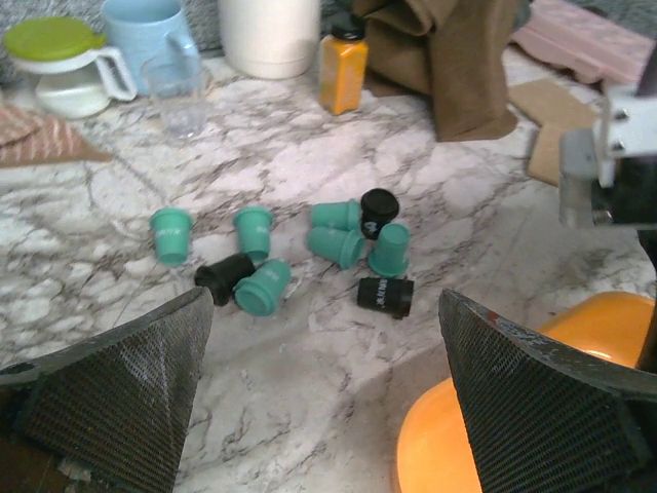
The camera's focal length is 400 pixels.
distance from fingertips to the brown cloth at [436, 48]? Tell me briefly.
Something like 414 mm.
Do you know how far the fingertips are from the small orange-yellow bottle? Tell me briefly.
My estimate: 382 mm.
